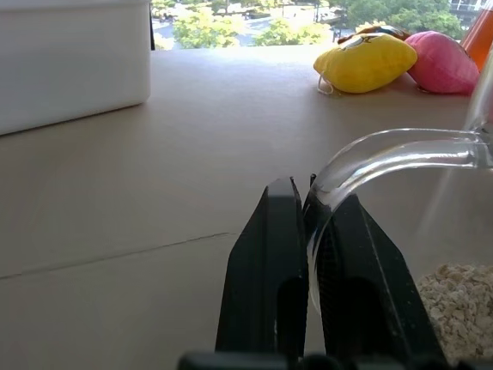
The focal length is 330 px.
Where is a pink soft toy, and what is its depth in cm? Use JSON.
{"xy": [443, 69], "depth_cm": 34.1}
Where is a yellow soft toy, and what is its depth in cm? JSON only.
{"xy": [357, 67], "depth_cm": 33.5}
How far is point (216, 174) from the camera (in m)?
0.214
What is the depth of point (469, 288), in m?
0.128
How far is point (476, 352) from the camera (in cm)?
10.9
